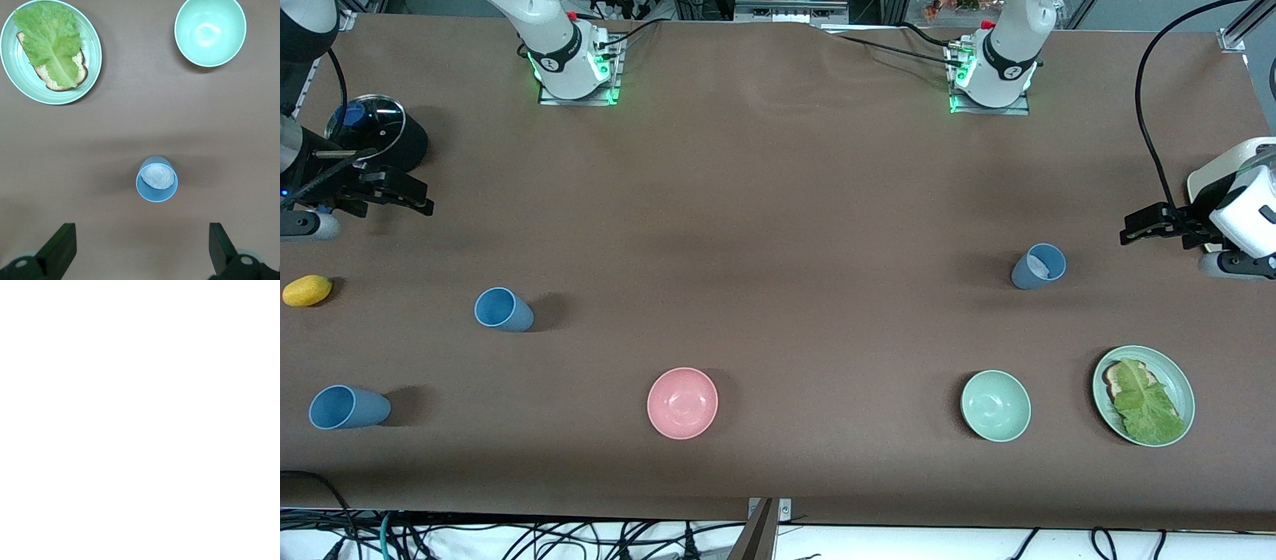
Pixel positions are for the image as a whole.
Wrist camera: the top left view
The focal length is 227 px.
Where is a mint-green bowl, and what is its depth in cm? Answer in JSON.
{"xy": [209, 31], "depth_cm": 46.4}
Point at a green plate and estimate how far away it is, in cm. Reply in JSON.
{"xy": [91, 70], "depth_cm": 47.5}
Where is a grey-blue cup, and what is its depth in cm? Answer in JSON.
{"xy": [157, 179], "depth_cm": 48.3}
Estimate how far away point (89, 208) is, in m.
0.54
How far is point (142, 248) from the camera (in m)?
0.57
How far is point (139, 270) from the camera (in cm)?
58.1
